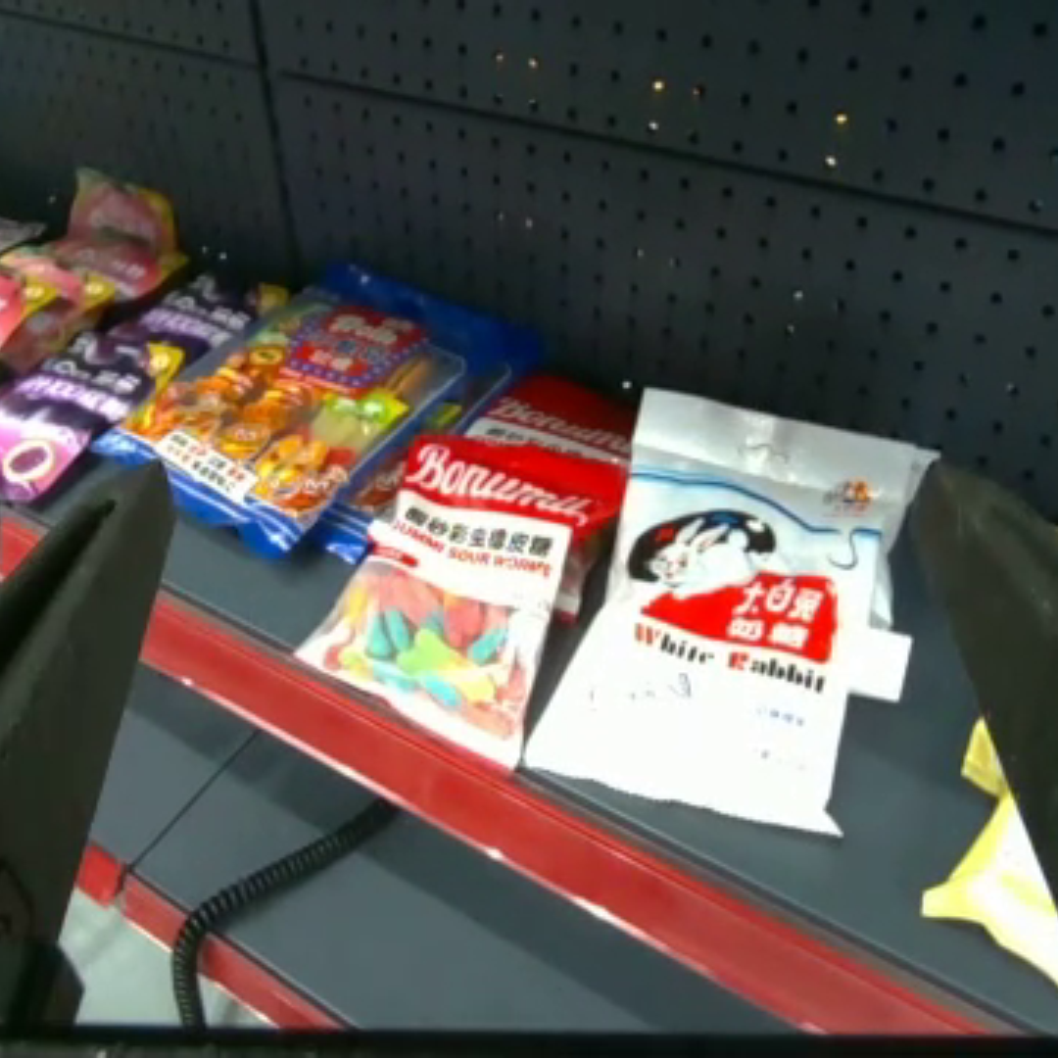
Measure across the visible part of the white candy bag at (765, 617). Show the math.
Physical size ≈ 12.3 cm
Edge pixels: (608, 578), (873, 644)
Size in the image = sqrt((873 - 608)^2 + (644 - 578)^2) = 273 px
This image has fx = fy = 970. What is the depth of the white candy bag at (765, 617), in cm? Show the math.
Depth = focal length * physical size / size in the image = 970 * 12.3 / 273 = 43.7 cm
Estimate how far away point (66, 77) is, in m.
0.759
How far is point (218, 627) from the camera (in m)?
0.503
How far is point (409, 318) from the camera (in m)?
0.654
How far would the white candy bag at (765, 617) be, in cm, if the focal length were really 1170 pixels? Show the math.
Depth = focal length * physical size / size in the image = 1170 * 12.3 / 273 = 52.7 cm
